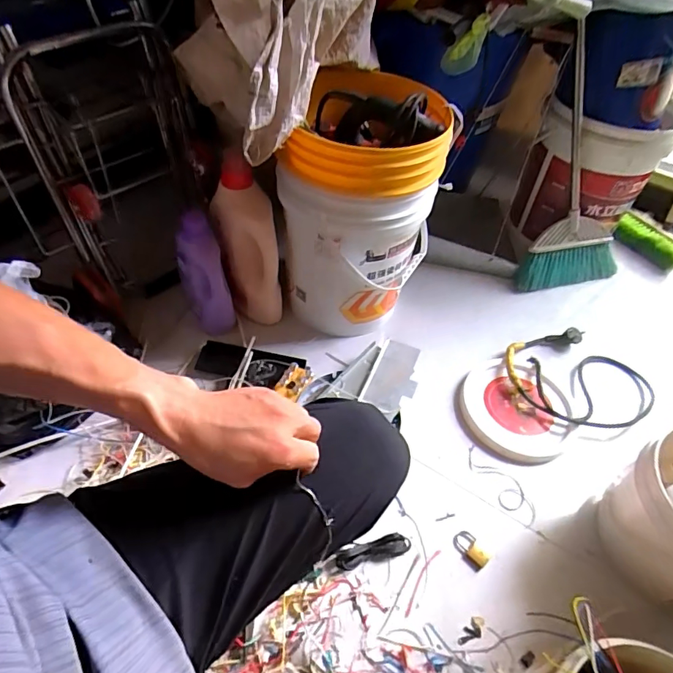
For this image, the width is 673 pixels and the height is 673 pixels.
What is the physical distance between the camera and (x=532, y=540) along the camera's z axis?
0.827 m

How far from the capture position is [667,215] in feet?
4.593

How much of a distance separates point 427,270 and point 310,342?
0.365 metres

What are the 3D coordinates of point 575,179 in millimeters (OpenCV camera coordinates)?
(564, -373, 1143)

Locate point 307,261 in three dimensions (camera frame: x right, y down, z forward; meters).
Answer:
(-0.059, -0.151, 0.961)

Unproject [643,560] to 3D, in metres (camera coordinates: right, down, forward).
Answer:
(0.451, 0.329, 0.737)

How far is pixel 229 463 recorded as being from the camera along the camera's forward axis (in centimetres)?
38.7

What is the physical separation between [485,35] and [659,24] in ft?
1.194

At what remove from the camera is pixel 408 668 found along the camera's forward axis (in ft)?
2.277

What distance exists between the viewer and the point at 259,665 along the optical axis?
0.675 metres

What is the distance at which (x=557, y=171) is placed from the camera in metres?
1.166

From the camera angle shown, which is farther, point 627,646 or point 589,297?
point 589,297

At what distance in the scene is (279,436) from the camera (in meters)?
0.391

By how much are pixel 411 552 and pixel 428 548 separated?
0.032 meters

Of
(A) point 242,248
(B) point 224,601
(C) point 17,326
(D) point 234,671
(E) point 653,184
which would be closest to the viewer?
(C) point 17,326

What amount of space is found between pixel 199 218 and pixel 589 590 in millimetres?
916

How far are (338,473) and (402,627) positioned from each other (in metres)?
0.398

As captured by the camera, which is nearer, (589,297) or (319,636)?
(319,636)

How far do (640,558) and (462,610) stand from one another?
0.900 feet

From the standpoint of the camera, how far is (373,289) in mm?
978

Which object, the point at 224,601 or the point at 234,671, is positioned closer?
the point at 224,601

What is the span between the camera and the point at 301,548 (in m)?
0.456

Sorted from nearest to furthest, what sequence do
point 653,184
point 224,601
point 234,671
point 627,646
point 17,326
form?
point 17,326, point 224,601, point 627,646, point 234,671, point 653,184
